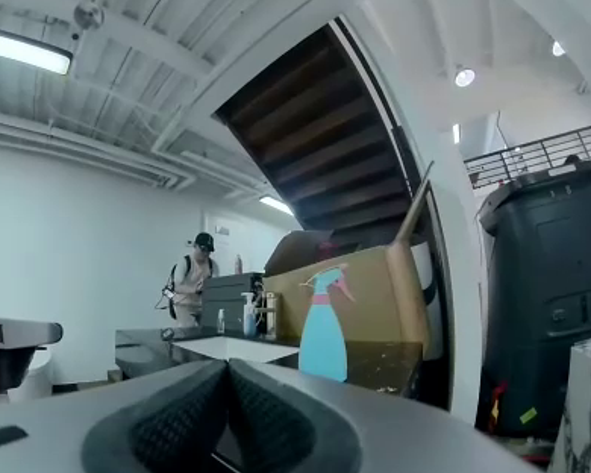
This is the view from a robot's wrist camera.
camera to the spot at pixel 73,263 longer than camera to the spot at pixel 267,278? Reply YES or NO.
YES.
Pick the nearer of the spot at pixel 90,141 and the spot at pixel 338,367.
The spot at pixel 338,367.
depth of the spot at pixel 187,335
0.77 metres.
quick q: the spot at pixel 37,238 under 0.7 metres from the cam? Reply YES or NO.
NO.
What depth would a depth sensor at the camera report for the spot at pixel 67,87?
1.21 metres.
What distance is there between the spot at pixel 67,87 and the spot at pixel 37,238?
1.52 metres.
